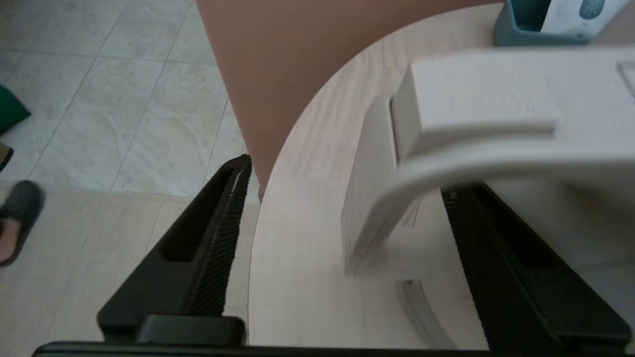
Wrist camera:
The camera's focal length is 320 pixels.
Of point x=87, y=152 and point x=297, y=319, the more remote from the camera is point x=87, y=152.
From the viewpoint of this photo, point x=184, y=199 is 109 centimetres away.
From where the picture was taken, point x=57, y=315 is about 93 centimetres away.
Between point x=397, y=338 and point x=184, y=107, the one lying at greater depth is point x=184, y=107.
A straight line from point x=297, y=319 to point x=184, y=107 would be 122 centimetres long.
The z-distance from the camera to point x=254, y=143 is 75 centimetres.
